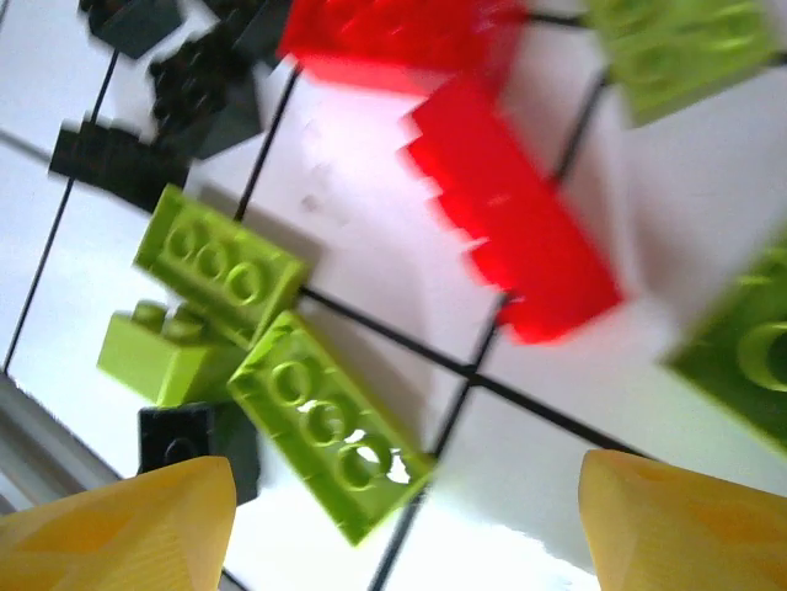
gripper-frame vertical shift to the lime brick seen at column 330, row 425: Down by 0.025 metres.
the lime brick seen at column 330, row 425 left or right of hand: Left.
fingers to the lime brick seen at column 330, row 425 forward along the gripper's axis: 0.044 metres.
